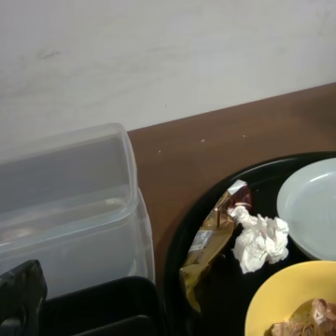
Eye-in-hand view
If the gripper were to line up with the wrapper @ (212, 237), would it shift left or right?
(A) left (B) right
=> B
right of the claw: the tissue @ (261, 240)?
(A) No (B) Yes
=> B
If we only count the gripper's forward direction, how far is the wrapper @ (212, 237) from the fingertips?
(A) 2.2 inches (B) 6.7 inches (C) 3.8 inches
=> B
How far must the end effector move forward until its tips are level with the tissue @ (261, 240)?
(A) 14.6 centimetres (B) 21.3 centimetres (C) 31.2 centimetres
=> A
